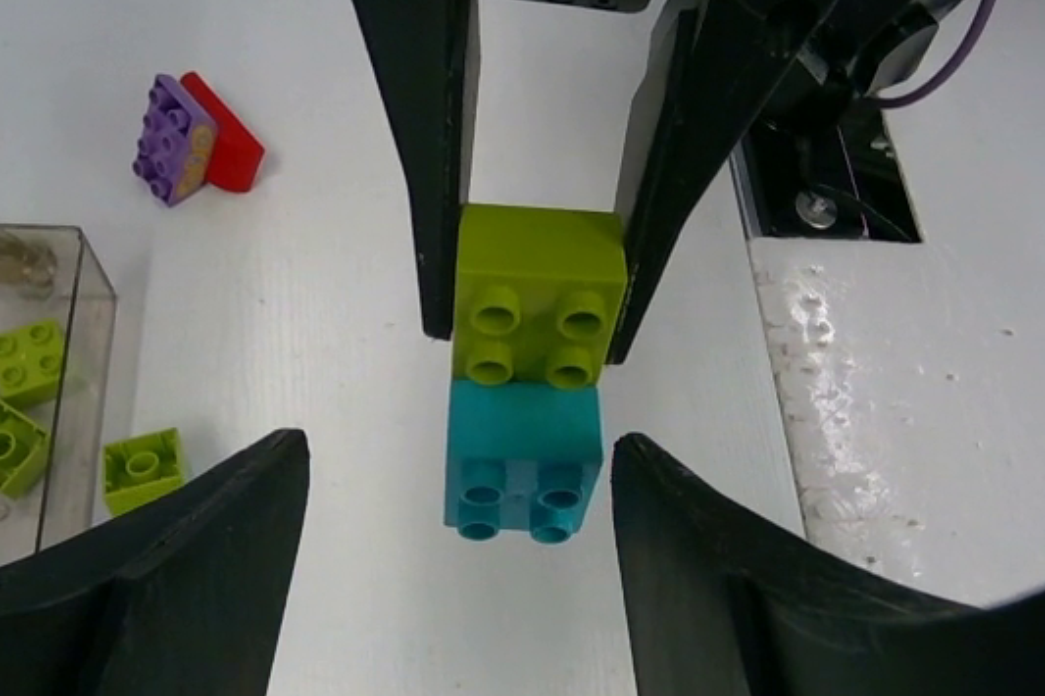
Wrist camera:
Q1. After rotating the image 180 degrees, does the purple brick seen at (179, 132) appear to the left of the lime green brick seen at (540, 271)?
1. yes
2. no
A1. 2.

Q2. If a portrait-mode effect kept the foreground crisp and blurred the background, which of the purple brick seen at (179, 132) or the lime green brick seen at (540, 271) would end up blurrier?
1. the purple brick
2. the lime green brick
A2. 1.

Q3. Supposing the image were spun a quarter turn twice, would the lime green brick seen at (540, 271) lie to the left or right of the purple brick seen at (179, 132)?
1. right
2. left
A3. 2.

Q4. When painting this scene from back to front, would the lime green brick seen at (540, 271) be painted before the purple brick seen at (179, 132)?
1. yes
2. no
A4. 2.

